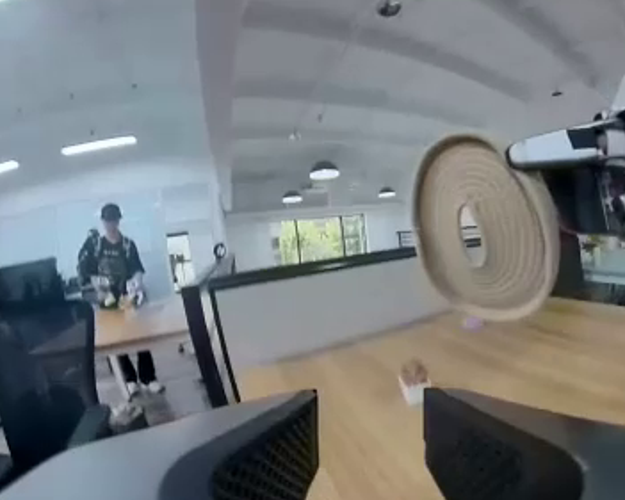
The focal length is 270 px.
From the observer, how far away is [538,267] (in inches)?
8.46

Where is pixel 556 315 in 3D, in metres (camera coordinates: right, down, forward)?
(0.822, 0.224, 0.659)

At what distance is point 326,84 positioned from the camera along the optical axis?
4.477 m

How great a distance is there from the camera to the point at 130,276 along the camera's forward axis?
217.3 centimetres

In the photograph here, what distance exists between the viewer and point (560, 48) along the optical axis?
2604 mm

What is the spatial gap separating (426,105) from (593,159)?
20.802 ft

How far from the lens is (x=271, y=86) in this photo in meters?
4.413

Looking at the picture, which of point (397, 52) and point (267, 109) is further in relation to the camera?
point (267, 109)

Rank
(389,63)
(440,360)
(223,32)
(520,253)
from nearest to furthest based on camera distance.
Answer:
(520,253) → (440,360) → (223,32) → (389,63)

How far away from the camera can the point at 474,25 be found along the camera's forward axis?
2.727m

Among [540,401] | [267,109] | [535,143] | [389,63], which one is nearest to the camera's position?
[535,143]

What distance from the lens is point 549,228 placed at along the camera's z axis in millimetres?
192

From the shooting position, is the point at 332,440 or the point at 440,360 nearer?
the point at 332,440

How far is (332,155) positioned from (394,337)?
6294 mm

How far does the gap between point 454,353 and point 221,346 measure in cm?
66.2

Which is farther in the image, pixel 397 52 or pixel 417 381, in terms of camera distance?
pixel 397 52

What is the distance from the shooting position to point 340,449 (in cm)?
38.2

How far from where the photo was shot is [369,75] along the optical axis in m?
4.199

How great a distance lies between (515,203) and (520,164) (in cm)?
5.1

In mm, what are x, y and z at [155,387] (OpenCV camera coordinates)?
(-1494, 1219, 2232)

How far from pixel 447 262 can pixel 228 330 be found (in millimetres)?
648

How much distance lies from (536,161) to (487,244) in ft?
0.392

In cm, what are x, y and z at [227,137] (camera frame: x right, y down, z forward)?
(-90.6, -114.9, 271.6)
